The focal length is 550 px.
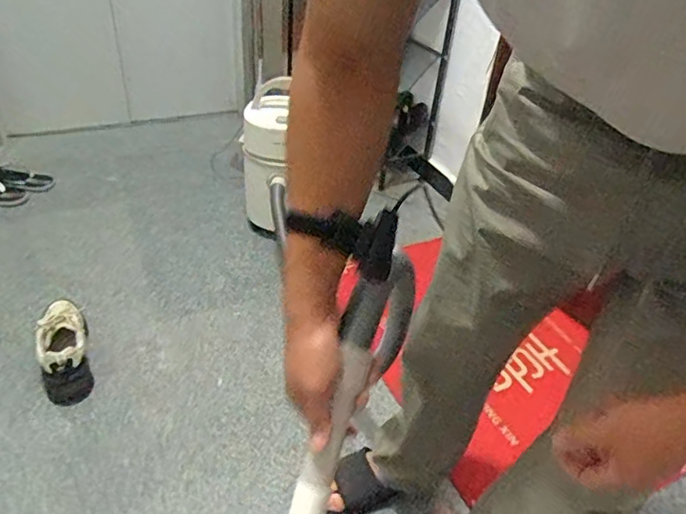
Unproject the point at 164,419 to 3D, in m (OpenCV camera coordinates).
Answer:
(-0.374, 0.340, 1.146)

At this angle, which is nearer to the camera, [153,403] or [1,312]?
[153,403]

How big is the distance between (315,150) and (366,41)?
101 mm

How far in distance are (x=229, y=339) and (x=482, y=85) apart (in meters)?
1.038

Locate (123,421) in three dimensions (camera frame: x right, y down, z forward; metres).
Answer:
(-0.454, 0.339, 1.131)

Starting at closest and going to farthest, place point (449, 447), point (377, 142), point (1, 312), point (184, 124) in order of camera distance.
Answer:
1. point (377, 142)
2. point (449, 447)
3. point (1, 312)
4. point (184, 124)

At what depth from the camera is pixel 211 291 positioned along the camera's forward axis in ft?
4.832

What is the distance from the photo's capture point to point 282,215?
4.860 ft

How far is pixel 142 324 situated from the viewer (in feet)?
4.416

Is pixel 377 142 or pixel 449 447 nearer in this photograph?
pixel 377 142

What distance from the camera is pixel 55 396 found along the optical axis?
3.699 ft

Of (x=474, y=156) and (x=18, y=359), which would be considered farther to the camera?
(x=18, y=359)

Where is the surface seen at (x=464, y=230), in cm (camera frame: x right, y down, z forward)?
(14.5, -3.1, 65.4)

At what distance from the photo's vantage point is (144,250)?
158.1 centimetres

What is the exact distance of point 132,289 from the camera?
4.748ft

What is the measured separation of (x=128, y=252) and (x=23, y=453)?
0.632m

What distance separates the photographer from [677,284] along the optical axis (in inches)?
18.73

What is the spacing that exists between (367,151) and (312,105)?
70 millimetres

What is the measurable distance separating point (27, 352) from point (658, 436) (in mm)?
1301

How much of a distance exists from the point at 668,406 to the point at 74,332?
1.105 m

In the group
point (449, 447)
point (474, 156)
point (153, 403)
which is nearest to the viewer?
point (474, 156)

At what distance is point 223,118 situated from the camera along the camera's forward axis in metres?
2.297

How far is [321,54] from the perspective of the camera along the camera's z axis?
0.453 metres
